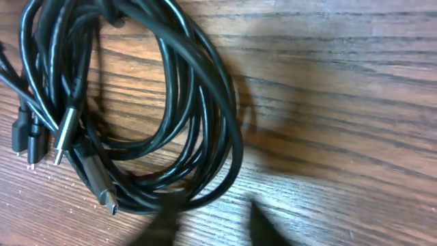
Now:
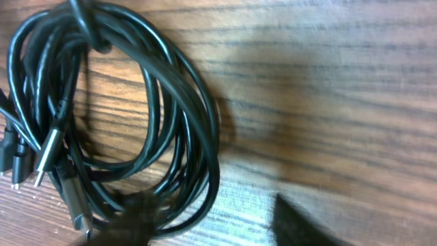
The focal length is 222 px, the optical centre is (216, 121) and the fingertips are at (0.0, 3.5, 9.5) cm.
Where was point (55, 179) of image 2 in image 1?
[72, 158]
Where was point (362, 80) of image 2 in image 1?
[395, 53]
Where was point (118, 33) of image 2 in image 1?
[133, 3]
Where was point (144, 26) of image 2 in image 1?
out of view
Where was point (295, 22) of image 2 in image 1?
out of view
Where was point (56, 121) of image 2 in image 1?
[71, 100]
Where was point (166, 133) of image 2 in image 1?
[181, 112]
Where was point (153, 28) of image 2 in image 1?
out of view
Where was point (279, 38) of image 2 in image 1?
[303, 8]
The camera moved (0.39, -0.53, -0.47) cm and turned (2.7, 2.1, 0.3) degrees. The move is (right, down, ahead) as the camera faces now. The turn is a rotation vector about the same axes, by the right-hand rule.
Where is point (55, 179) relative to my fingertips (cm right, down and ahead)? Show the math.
Same point in image 1: (72, 158)
Lens distortion: small
Without the rotation = (72, 158) rotated by (-2.7, -2.1, -0.3) degrees = (59, 171)
Parallax in y = 171 - 179 = -8 px, too small to triangulate
Depth ≈ 12.3 cm
Right of the camera = (x - centre x) · depth / focal length = (55 - 216) · 12.3 / 222 = -8.9 cm
Down from the camera = (y - centre y) · depth / focal length = (179 - 121) · 12.3 / 222 = 3.2 cm
From the fingertips = (right, down, depth) - fingertips = (-8.9, 3.2, 12.3) - (0.0, 3.5, 9.5) = (-8.9, -0.3, 2.8) cm
Between the fingers? no
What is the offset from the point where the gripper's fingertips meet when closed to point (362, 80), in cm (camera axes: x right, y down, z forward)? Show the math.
Same point in image 1: (395, 53)
Lens distortion: small
Without the rotation = (395, 53) rotated by (-2.7, -2.1, -0.3) degrees = (379, 65)
Parallax in x = 379 - 362 = 17 px
Pixels from centre = 379 - 216 = 163 px
Depth = (focal length · move right - pixels from centre · move ahead) / parallax = (222 · 0.39 - 163 · (-0.47)) / 17 = (86.58 - (-76.61)) / 17 = 163.19 / 17 = 9.6 cm
Right of the camera = (x - centre x) · depth / focal length = (362 - 216) · 9.6 / 222 = 6.3 cm
Down from the camera = (y - centre y) · depth / focal length = (80 - 121) · 9.6 / 222 = -1.8 cm
From the fingertips = (right, down, depth) - fingertips = (6.3, -1.8, 9.6) - (0.0, 3.5, 9.5) = (6.3, -5.3, 0.1) cm
Between the fingers? no
